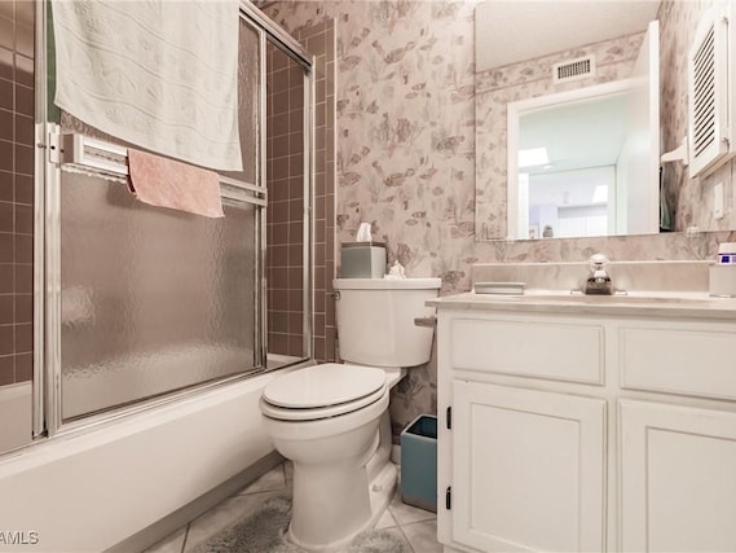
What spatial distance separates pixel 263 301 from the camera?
171 centimetres

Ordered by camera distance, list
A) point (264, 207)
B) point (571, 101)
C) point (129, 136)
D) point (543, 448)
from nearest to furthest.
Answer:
1. point (543, 448)
2. point (129, 136)
3. point (571, 101)
4. point (264, 207)

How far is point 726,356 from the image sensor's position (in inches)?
30.7

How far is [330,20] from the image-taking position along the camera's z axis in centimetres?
193

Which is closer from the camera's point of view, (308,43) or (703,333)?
(703,333)

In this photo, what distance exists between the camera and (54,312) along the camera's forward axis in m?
0.99

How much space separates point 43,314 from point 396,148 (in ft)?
4.58

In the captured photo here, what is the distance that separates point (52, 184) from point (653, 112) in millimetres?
1814

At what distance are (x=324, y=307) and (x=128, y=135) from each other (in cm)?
110

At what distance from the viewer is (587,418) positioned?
0.89m

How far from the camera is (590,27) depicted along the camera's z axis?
4.60 ft

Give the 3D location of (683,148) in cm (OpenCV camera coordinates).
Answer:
(102, -41, 127)

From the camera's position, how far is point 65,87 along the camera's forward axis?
3.25ft

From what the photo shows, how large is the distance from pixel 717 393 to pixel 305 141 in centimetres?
182

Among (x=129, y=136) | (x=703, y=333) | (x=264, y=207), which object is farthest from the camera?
(x=264, y=207)

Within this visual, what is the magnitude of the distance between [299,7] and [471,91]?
1.10m

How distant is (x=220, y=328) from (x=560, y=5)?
176 centimetres

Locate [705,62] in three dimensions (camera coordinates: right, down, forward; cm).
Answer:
(103, -65, 121)

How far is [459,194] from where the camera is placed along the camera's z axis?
64.1 inches

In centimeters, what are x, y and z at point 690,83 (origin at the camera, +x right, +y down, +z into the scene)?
(103, -62, 127)

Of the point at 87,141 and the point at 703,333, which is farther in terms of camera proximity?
the point at 87,141

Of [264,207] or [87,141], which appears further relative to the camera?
[264,207]

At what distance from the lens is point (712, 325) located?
789mm
